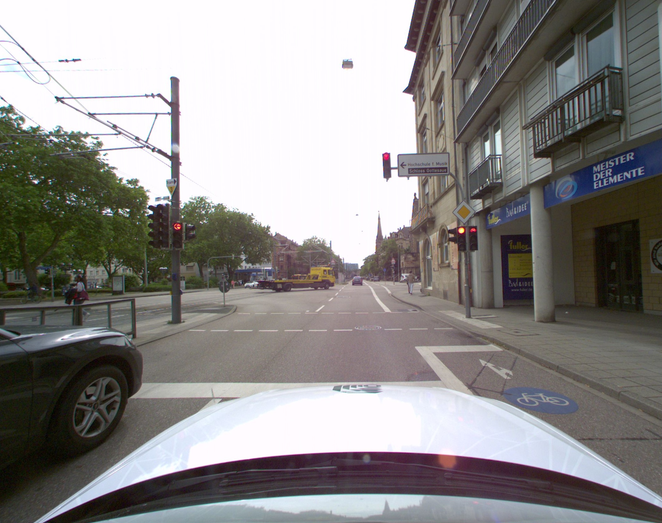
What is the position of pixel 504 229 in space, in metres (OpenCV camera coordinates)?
(7.17, -1.30, 11.78)

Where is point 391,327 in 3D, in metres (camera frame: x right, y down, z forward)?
(1.75, 1.88, 8.32)

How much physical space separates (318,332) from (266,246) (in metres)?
70.6

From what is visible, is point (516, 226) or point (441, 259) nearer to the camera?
point (516, 226)

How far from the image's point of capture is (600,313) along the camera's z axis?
8.65 m

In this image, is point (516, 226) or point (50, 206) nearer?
point (516, 226)

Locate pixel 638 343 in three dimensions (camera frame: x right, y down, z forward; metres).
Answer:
(5.77, 1.51, 5.08)

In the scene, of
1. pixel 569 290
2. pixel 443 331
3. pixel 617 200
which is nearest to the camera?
pixel 443 331

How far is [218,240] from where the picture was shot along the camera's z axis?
233 feet

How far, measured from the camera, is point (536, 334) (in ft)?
20.4

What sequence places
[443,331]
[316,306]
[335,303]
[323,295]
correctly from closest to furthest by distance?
[443,331] → [316,306] → [335,303] → [323,295]

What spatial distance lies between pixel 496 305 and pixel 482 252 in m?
2.24

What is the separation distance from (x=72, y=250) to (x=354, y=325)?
83.3 m

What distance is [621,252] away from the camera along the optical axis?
9.64m

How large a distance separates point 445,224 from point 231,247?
6490 centimetres

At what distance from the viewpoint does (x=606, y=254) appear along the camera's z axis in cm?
1027

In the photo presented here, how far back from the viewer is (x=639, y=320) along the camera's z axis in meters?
7.29

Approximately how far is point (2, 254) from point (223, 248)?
35.8 meters

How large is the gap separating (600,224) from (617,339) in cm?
680

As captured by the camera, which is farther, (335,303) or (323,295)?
(323,295)

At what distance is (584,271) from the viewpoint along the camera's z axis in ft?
35.5

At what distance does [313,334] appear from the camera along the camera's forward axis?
7.55 metres

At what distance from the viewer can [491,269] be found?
11.6m
